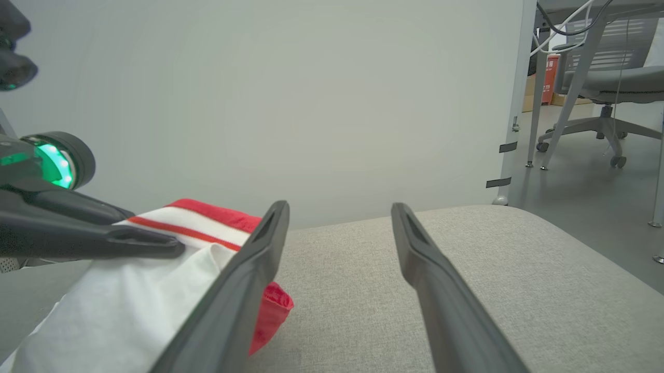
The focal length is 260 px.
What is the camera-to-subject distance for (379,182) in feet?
2.13

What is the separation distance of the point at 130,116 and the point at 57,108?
0.16 m

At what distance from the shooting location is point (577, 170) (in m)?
1.32

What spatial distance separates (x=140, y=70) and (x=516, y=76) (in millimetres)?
821

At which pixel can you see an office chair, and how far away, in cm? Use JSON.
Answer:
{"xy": [602, 85], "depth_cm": 121.6}

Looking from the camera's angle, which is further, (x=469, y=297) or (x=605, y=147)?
(x=605, y=147)

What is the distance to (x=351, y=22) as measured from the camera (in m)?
0.51

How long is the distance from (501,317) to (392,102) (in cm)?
46.1

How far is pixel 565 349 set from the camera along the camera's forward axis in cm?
20.0

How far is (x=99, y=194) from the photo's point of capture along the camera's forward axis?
0.64 metres

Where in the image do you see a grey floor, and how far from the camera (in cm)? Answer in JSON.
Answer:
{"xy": [586, 207], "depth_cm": 102.8}

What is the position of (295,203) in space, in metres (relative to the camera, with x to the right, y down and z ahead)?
(-0.093, 0.047, 0.666)

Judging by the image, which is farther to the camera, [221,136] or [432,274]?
[221,136]

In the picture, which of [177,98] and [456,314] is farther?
[177,98]

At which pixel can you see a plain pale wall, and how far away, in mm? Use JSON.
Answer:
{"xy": [311, 77], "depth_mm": 546}

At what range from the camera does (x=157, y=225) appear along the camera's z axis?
0.13 m

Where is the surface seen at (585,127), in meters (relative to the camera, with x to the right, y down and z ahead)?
(1.459, -0.332, 1.400)

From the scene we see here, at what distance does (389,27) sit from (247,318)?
586 mm

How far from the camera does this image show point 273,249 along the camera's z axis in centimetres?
8.6

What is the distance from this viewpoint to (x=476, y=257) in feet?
1.03
